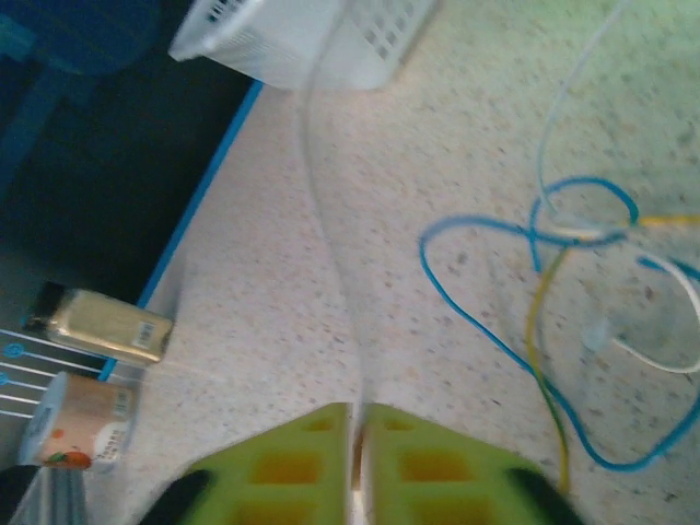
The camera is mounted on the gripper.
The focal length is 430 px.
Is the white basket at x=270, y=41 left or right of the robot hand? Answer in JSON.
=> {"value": "left"}
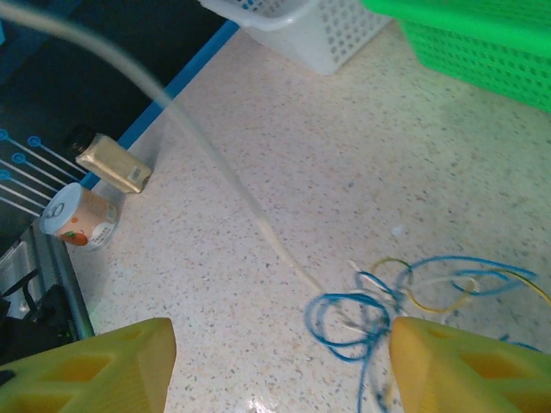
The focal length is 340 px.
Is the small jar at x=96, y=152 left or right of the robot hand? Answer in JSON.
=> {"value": "left"}
